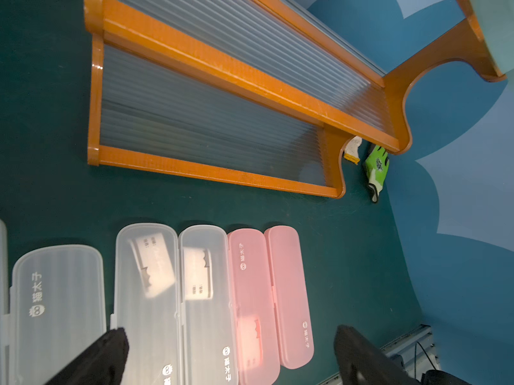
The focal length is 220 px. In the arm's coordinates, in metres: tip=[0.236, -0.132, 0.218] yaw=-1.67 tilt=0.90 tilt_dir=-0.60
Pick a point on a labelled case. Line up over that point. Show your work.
Labelled case: at (207, 314)
Where the gripper would land: (148, 292)
Error right in the picture ≈ 0.077 m
Error up in the picture ≈ -0.029 m
Picture right, in the arm's axes = (cos(yaw), sin(yaw)) = (cos(-1.67), sin(-1.67)) = (-0.099, -0.995)
Picture up, in the arm's axes = (-sin(yaw), cos(yaw)) = (0.995, -0.099)
Move = error right × picture right + error up × picture up = 0.077 × (-0.099, -0.995) + (-0.029) × (0.995, -0.099) = (-0.036, -0.074) m
New position = tip + move = (0.236, -0.132) + (-0.036, -0.074) = (0.200, -0.206) m
Length of the move = √((-0.036)² + (-0.074)²) = 0.082 m
Lined up before moving (within 0.02 m)? 0.082 ≥ 0.02, so no
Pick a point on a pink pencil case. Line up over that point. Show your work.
Pink pencil case: at (292, 316)
Where the gripper would land: (148, 292)
Error right in the picture ≈ 0.234 m
Error up in the picture ≈ -0.046 m
Picture right, in the arm's axes = (cos(yaw), sin(yaw)) = (cos(-1.67), sin(-1.67)) = (-0.099, -0.995)
Picture up, in the arm's axes = (-sin(yaw), cos(yaw)) = (0.995, -0.099)
Move = error right × picture right + error up × picture up = 0.234 × (-0.099, -0.995) + (-0.046) × (0.995, -0.099) = (-0.069, -0.228) m
New position = tip + move = (0.236, -0.132) + (-0.069, -0.228) = (0.167, -0.360) m
Length of the move = √((-0.069)² + (-0.228)²) = 0.238 m
Lined up before moving (within 0.02 m)? 0.238 ≥ 0.02, so no
